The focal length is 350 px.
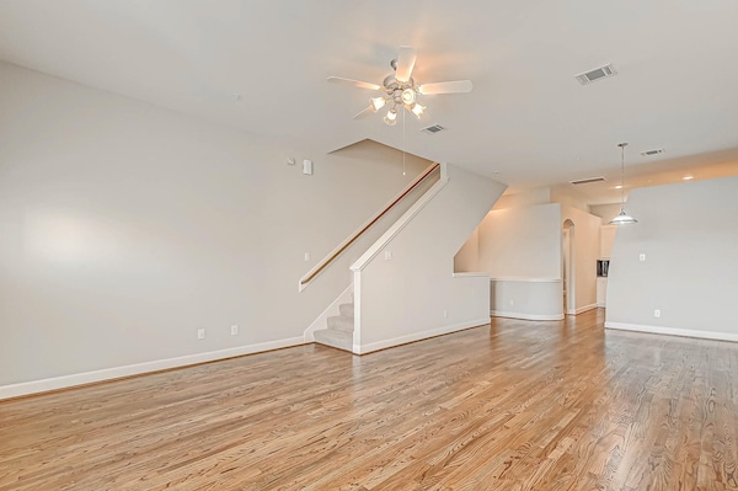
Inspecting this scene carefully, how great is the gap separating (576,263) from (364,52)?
27.1ft

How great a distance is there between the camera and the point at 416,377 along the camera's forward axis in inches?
156

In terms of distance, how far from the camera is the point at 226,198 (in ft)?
15.5

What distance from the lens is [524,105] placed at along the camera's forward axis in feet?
13.3

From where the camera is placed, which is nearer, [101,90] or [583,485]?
[583,485]

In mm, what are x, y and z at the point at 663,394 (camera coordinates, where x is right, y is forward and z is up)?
(2908, 3522, -1469)

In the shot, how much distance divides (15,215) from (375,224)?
16.0 ft

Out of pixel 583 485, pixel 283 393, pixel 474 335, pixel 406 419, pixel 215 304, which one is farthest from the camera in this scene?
pixel 474 335

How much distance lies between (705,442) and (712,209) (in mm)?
5324

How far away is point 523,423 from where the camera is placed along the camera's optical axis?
2.84 metres

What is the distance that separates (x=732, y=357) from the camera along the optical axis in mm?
4932

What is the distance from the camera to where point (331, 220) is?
597 cm

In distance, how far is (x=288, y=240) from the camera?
5.39 m

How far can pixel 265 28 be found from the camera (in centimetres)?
272

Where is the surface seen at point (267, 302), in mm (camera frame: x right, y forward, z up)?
(-1489, 5133, -827)

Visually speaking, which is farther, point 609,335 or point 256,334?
point 609,335

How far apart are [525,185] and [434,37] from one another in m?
6.24

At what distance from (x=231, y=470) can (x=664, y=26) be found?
4356 mm

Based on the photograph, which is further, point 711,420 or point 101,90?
point 101,90

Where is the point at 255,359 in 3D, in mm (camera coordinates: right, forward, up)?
(-1510, 4642, -1514)

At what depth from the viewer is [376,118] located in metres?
4.47

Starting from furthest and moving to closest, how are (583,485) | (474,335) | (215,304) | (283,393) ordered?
(474,335), (215,304), (283,393), (583,485)

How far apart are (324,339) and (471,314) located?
3.13 metres
